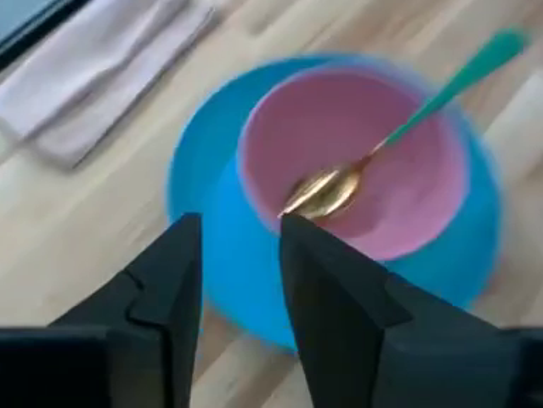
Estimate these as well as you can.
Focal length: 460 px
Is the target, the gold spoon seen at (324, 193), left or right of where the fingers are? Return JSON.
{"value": "right"}

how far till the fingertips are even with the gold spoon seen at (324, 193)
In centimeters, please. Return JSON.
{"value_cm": 22.2}

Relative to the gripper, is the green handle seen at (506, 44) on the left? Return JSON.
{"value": false}

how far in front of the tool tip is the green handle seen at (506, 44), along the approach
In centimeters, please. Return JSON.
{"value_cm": 19.8}

